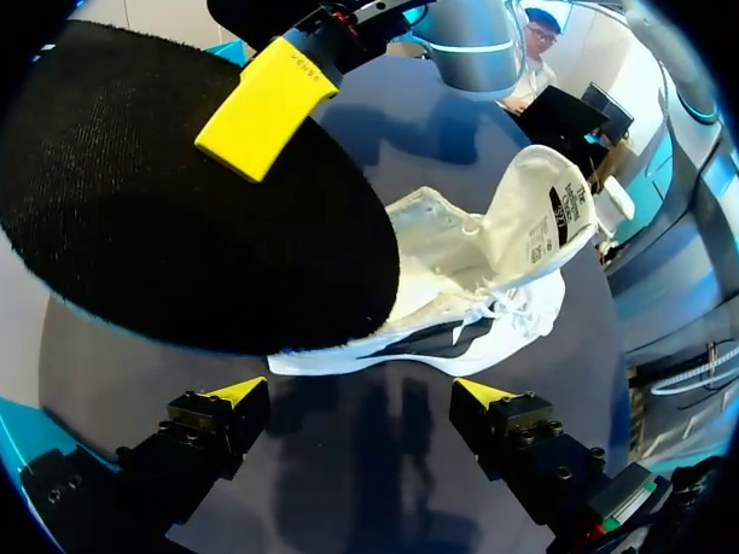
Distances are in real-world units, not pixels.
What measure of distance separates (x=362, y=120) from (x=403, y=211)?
1.065ft

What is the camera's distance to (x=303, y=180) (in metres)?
0.069

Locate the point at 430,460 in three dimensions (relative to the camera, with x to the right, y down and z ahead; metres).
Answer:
(0.053, 0.153, 0.169)

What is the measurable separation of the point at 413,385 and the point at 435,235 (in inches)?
4.87

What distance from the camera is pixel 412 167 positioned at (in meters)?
0.322

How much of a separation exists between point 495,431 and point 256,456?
0.615ft

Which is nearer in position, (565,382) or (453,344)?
(453,344)

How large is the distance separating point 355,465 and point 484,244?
0.632 feet

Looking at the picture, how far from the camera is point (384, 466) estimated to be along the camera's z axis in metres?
0.165

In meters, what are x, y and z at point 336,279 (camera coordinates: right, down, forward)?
(-0.009, 0.001, 0.072)

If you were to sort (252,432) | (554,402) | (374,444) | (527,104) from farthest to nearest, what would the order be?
(527,104) > (554,402) > (374,444) > (252,432)

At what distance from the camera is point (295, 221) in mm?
64

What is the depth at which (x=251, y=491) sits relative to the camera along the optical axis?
0.457 ft

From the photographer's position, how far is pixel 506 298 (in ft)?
0.487

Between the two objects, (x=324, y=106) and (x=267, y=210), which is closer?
(x=267, y=210)

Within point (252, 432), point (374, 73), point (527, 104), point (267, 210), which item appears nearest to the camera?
point (267, 210)

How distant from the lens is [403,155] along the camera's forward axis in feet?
1.092

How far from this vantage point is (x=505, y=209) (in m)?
0.133

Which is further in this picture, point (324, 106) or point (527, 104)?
point (527, 104)

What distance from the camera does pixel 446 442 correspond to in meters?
0.177

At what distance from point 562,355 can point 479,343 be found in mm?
152

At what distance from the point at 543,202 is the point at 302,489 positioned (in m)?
0.262

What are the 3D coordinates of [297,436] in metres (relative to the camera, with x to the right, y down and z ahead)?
(-0.057, 0.127, 0.170)
